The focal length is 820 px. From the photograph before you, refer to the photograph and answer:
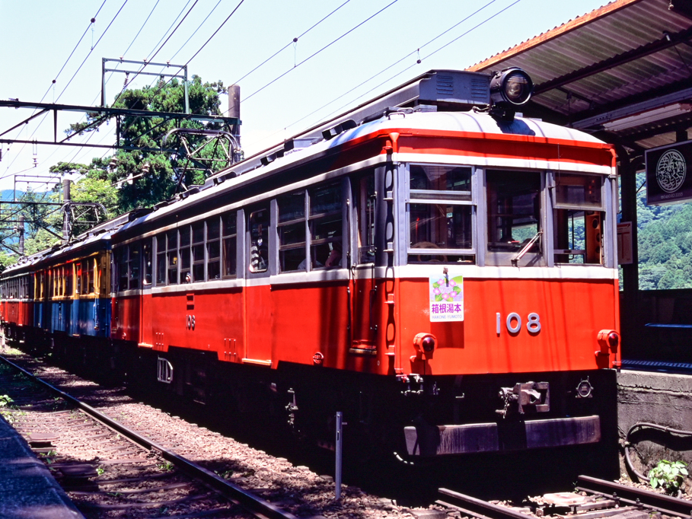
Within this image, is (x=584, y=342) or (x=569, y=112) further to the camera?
(x=569, y=112)

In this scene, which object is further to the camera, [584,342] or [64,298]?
[64,298]

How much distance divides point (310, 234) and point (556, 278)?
7.37 ft

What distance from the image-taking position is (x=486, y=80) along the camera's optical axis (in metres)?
7.54

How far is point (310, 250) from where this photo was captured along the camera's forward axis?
7.67 meters

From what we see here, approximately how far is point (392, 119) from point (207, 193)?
4.13m

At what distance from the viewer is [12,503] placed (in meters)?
5.21

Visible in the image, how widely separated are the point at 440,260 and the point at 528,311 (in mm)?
900

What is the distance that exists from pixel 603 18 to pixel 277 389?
5.05 meters

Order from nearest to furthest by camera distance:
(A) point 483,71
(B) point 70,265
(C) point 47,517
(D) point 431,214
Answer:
(C) point 47,517 < (D) point 431,214 < (A) point 483,71 < (B) point 70,265

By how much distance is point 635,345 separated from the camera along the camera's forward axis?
35.8 feet

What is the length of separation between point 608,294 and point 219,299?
4.61 m

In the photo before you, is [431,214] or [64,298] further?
[64,298]

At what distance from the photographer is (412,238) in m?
6.63

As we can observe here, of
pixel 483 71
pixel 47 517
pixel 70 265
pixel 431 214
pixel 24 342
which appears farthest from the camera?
pixel 24 342

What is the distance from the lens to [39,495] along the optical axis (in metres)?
5.43

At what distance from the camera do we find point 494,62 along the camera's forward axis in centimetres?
977

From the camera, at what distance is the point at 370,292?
264 inches

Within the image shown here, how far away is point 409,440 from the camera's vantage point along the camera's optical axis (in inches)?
254

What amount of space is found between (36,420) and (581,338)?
330 inches

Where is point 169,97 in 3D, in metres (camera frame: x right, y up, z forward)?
(-7.53, 6.93, 34.91)

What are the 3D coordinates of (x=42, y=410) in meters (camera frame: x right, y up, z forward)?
(-4.94, -2.46, 13.27)

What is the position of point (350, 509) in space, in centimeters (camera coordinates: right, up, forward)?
(4, -200, 656)
